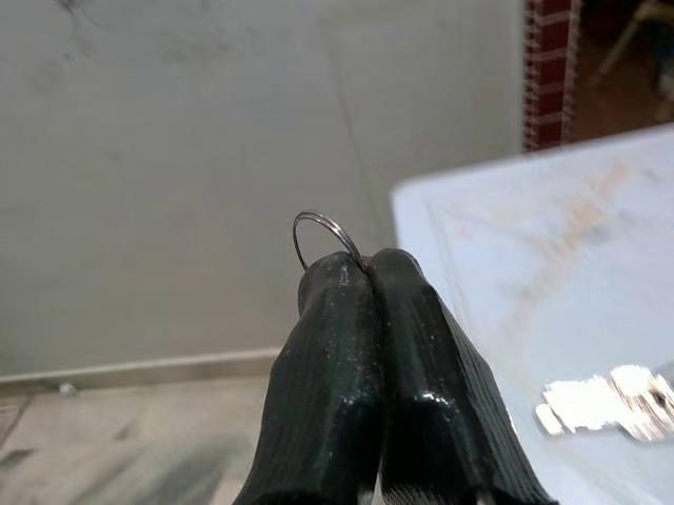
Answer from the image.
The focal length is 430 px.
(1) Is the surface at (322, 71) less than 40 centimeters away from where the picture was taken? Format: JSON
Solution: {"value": false}
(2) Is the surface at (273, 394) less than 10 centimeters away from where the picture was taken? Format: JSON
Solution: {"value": true}
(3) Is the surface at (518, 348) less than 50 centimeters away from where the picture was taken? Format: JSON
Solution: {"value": true}
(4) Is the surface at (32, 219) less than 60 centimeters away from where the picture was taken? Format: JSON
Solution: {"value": false}
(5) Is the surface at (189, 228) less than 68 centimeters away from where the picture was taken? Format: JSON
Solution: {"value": false}
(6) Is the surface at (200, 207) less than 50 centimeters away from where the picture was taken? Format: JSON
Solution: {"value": false}
